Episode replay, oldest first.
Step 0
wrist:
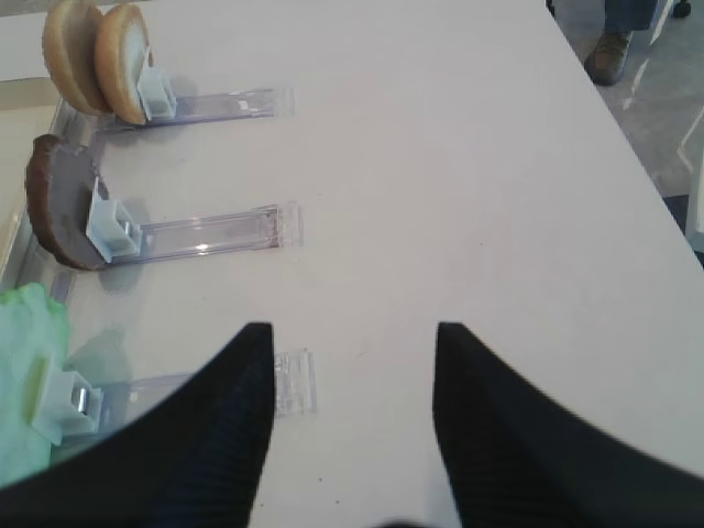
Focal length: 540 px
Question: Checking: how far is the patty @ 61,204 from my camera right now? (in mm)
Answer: roughly 332mm

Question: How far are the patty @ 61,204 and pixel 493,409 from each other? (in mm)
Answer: roughly 326mm

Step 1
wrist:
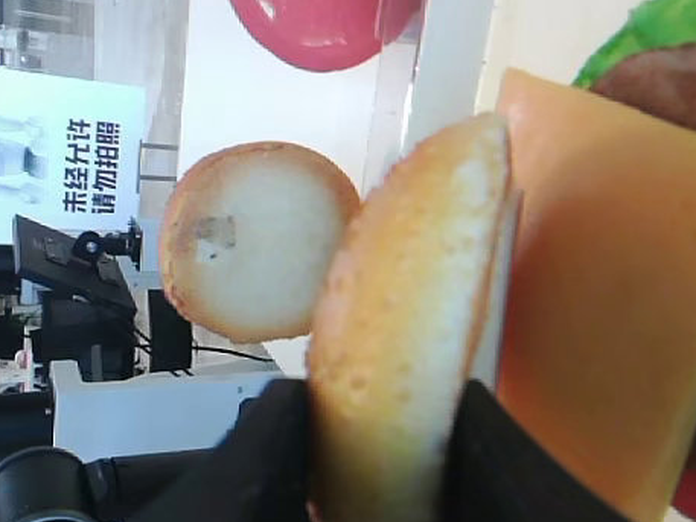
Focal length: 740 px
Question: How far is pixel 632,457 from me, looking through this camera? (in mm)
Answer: roughly 145mm

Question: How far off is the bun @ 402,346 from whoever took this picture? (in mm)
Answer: roughly 101mm

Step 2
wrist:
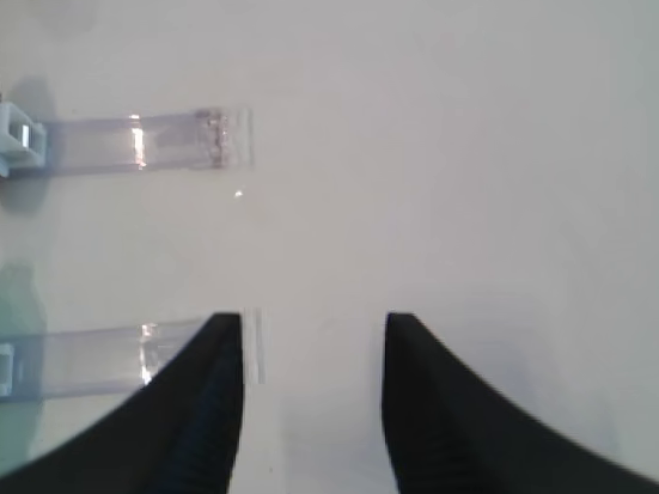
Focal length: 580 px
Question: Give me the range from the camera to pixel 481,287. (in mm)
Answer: roughly 328mm

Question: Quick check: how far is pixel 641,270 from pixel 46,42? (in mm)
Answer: roughly 378mm

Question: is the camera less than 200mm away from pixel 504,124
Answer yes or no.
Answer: no

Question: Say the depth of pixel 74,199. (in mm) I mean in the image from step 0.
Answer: roughly 349mm

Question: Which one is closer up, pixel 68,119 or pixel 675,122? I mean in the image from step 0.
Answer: pixel 68,119

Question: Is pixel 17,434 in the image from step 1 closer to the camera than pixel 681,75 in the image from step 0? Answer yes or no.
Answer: yes

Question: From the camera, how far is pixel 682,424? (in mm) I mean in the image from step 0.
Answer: roughly 306mm

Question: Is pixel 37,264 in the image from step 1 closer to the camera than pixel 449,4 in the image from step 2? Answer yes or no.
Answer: no

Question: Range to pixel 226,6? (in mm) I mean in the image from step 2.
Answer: roughly 370mm

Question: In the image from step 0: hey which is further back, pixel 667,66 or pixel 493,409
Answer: pixel 667,66

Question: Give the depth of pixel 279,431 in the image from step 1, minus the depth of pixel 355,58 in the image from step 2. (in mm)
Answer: -266mm

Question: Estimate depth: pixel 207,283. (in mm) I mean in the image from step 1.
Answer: roughly 327mm

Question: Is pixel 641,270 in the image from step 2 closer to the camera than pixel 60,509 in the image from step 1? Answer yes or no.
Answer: yes

